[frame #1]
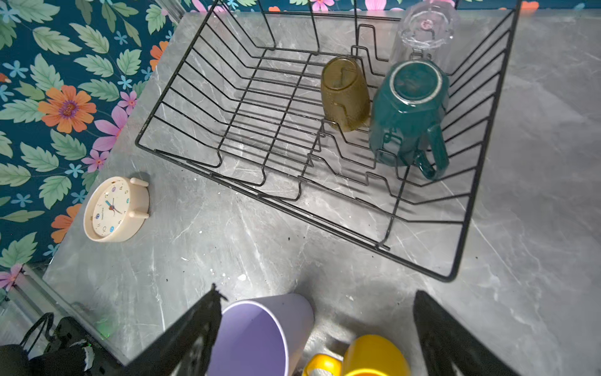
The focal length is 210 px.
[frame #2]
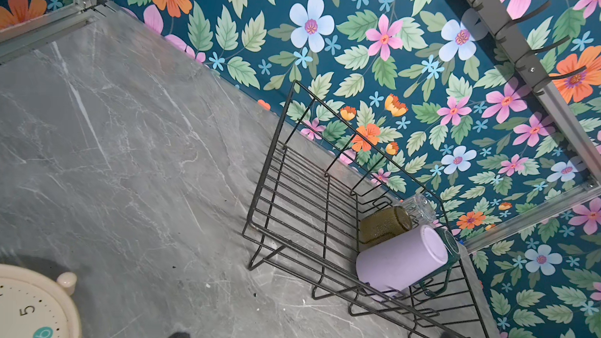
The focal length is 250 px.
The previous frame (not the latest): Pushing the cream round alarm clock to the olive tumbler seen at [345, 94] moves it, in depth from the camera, closer
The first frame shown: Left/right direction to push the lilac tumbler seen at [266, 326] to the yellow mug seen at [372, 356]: right.
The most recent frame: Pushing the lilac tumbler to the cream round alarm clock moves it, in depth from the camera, closer
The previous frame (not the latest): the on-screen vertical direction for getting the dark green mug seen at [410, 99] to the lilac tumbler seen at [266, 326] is down
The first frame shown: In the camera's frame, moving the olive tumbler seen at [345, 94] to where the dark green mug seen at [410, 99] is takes 0.052 metres to the right, 0.031 metres down and 0.070 metres back.
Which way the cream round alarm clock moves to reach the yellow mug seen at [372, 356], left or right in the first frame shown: right.
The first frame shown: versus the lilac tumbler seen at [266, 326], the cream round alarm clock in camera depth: farther
